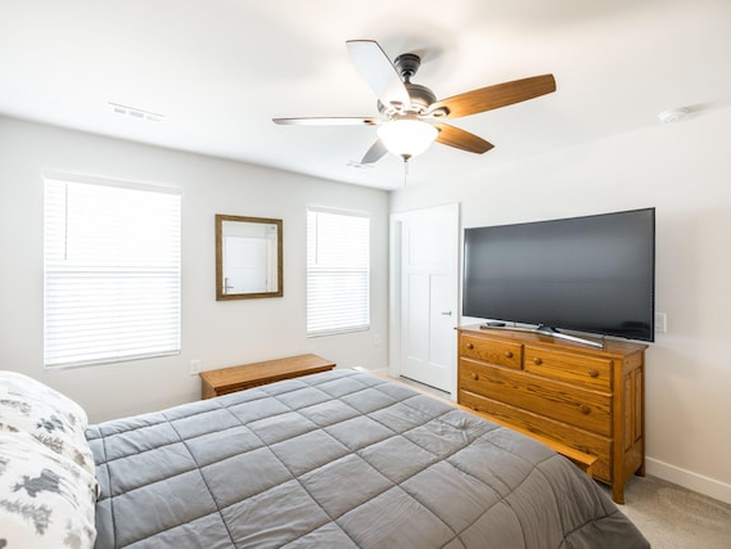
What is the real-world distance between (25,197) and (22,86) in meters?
0.84

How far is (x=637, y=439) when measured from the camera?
7.91 ft

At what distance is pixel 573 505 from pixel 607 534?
0.20 m

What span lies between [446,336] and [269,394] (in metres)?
2.44

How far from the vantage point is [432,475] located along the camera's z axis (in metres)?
1.27

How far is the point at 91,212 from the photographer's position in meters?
2.86

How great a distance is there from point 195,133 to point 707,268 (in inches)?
146

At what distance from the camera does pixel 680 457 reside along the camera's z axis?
2.34 meters

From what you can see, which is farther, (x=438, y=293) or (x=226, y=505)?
(x=438, y=293)

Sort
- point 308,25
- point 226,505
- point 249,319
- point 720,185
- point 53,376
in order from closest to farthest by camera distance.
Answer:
point 226,505 < point 308,25 < point 720,185 < point 53,376 < point 249,319

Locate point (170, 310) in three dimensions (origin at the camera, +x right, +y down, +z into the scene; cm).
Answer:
(-172, 32, 320)

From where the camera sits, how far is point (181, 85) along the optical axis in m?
2.07

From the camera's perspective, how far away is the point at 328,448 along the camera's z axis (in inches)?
57.8

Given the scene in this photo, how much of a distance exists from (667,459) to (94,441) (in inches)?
135

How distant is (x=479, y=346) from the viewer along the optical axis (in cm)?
296

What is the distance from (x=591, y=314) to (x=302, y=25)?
2.50m

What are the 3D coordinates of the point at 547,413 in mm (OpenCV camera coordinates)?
(1318, 999, 2508)

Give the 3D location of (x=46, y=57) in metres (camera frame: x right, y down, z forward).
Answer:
(-1.58, -1.08, 1.83)

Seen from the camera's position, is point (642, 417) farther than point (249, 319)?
No

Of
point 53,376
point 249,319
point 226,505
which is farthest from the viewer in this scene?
point 249,319

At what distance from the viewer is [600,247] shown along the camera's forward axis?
2424mm

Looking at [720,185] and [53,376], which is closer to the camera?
[720,185]

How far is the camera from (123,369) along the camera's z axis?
2964 millimetres
